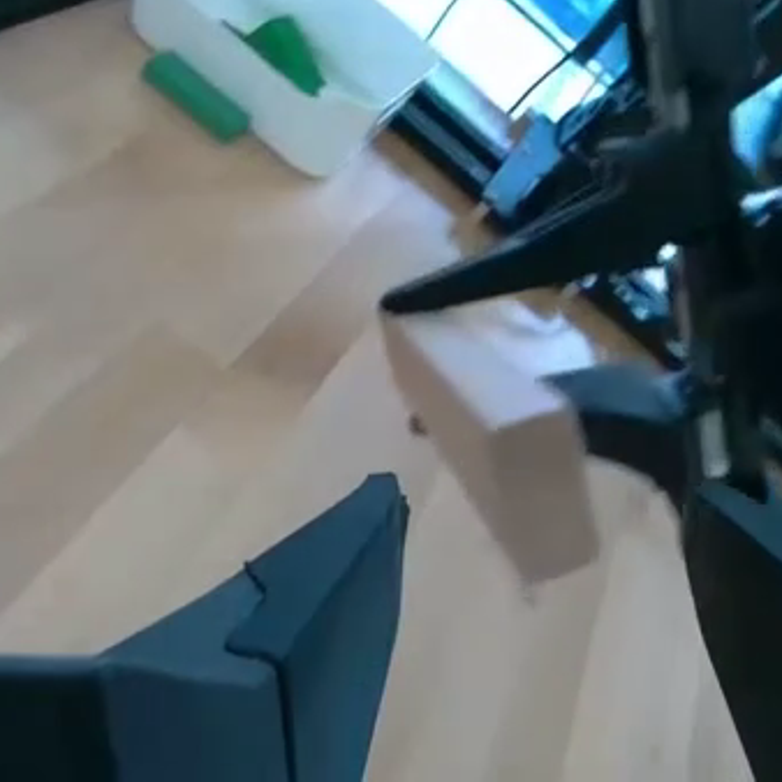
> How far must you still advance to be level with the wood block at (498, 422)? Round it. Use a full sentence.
Counting only the direction the gripper points, the wood block at (498, 422) is ahead of the jaw tips by 0.03 metres.
